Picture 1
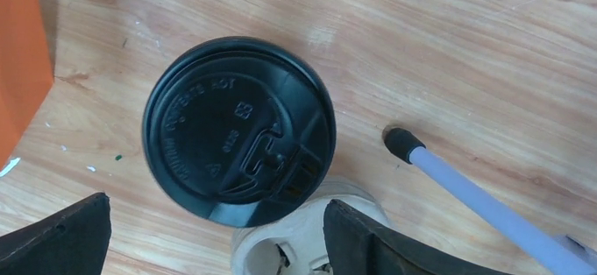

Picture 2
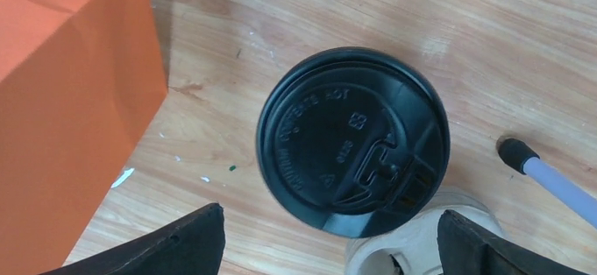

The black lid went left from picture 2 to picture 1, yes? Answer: Yes
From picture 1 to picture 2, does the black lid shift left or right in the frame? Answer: Right
